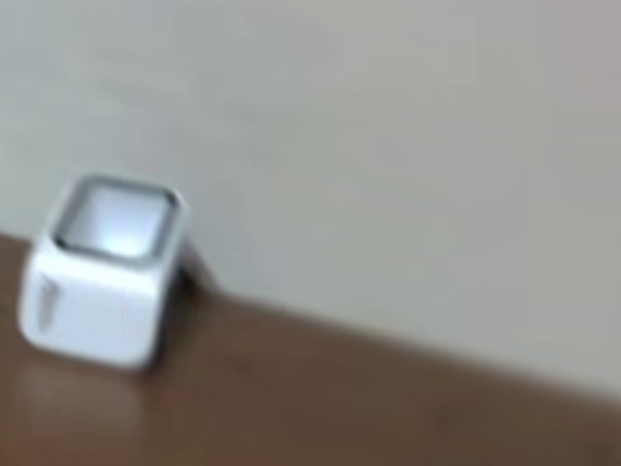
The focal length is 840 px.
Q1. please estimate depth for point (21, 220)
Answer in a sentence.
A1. The depth is 26 inches.

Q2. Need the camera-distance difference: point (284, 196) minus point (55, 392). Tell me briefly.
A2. Approximately 6 inches.

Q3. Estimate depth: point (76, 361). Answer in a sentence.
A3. It's roughly 20 inches from the lens.

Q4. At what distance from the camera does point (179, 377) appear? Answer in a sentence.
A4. Point (179, 377) sits about 21 inches away.

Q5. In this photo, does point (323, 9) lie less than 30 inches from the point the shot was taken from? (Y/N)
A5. Y

